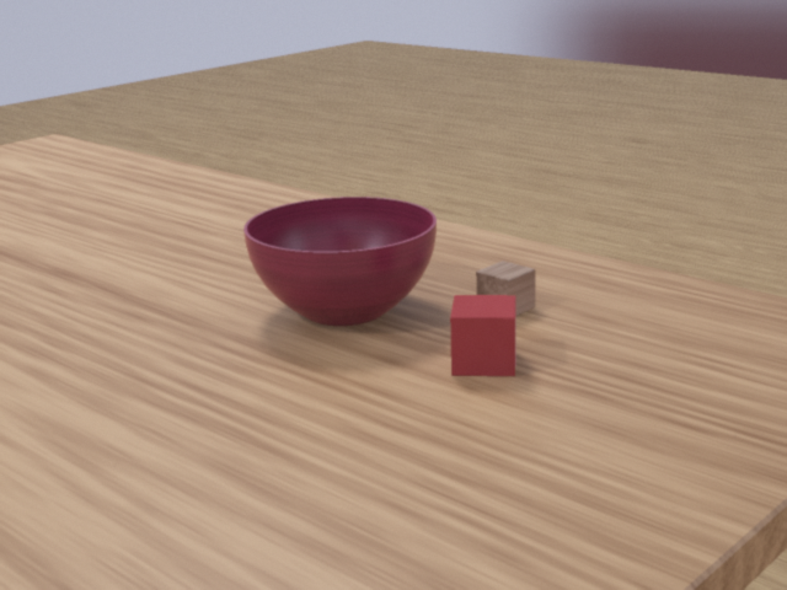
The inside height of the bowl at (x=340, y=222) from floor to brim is 6.0 cm.
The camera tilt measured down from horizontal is 20 degrees.
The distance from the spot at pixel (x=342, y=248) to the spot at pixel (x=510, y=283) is 14.0 cm.
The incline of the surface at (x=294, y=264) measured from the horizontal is 84 degrees.
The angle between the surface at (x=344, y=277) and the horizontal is 77 degrees.
